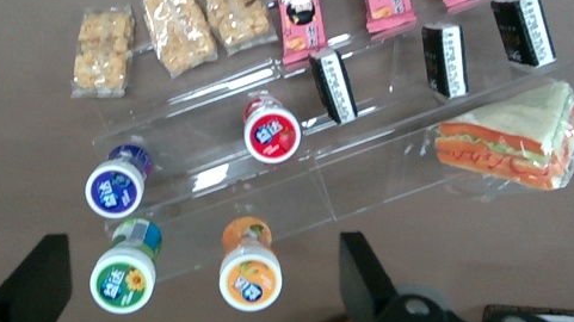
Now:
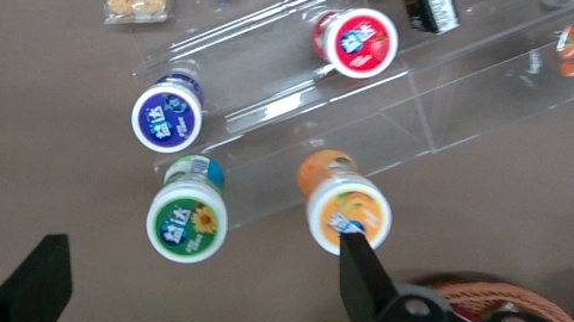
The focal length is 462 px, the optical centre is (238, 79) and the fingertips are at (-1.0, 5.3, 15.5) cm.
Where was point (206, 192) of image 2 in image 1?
[138, 258]
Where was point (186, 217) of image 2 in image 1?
[121, 278]
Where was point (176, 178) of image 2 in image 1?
[118, 241]
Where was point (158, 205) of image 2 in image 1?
[99, 267]
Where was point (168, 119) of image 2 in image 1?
[115, 192]
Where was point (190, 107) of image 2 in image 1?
[133, 183]
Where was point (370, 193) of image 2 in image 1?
[266, 263]
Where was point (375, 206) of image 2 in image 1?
[270, 273]
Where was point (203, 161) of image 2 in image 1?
[143, 225]
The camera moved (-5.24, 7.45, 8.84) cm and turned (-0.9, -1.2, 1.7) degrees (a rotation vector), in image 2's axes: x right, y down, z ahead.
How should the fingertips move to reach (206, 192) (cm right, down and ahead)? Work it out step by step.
Match in image 1: (138, 258)
Lens distortion: small
Corrected for the turn = (138, 258) rotated by (0.9, 1.2, -1.7) degrees = (154, 252)
Shift in y = 252 - 192 = 60 px
Pixels from centre = 252 - 79 = 173 px
Depth = (focal length × move down - pixels from centre × move ahead) / shift = (462 × 7.45 - 173 × 8.84) / 60 = (3441.9 - 1529.32) / 60 = 1912.58 / 60 = 31.9 cm
Right of the camera = (x - centre x) × depth / focal length = (206 - 238) × 31.9 / 462 = -2.2 cm
Down from the camera = (y - centre y) × depth / focal length = (192 - 79) × 31.9 / 462 = 7.8 cm
From the fingertips = (right, down, depth) - fingertips = (-2.2, 7.8, 31.9) - (-1.0, 5.3, 15.5) = (-1.2, 2.5, 16.4) cm
Would the fingertips close on that exact spot? no
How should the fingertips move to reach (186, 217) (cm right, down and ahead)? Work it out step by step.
Match in image 1: (121, 278)
Lens distortion: small
Corrected for the turn = (121, 278) rotated by (0.9, 1.2, -1.7) degrees = (138, 272)
Shift in y = 272 - 217 = 55 px
Pixels from centre = 272 - 79 = 193 px
Depth = (focal length × move down - pixels from centre × move ahead) / shift = (462 × 7.45 - 193 × 8.84) / 55 = (3441.9 - 1706.12) / 55 = 1735.78 / 55 = 31.6 cm
Right of the camera = (x - centre x) × depth / focal length = (186 - 238) × 31.6 / 462 = -3.6 cm
Down from the camera = (y - centre y) × depth / focal length = (217 - 79) × 31.6 / 462 = 9.4 cm
From the fingertips = (right, down, depth) - fingertips = (-3.6, 9.4, 31.6) - (-1.0, 5.3, 15.5) = (-2.6, 4.1, 16.1) cm
Would the fingertips close on that exact spot? no
